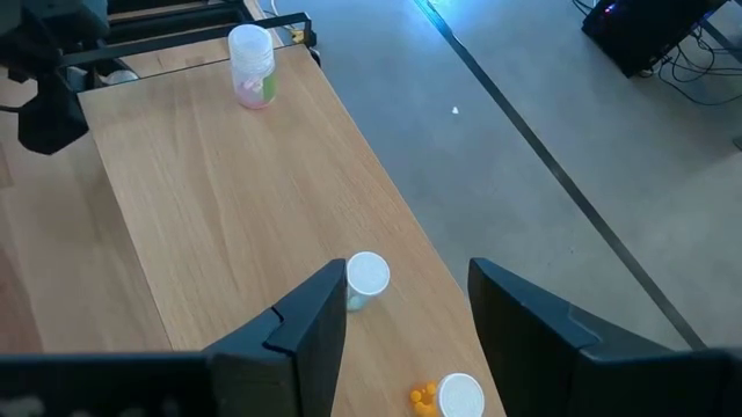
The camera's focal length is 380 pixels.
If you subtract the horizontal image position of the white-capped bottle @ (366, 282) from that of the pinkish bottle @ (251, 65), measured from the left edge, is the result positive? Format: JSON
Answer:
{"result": "no"}
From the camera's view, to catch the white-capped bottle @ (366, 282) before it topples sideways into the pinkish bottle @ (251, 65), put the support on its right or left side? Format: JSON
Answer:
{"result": "left"}
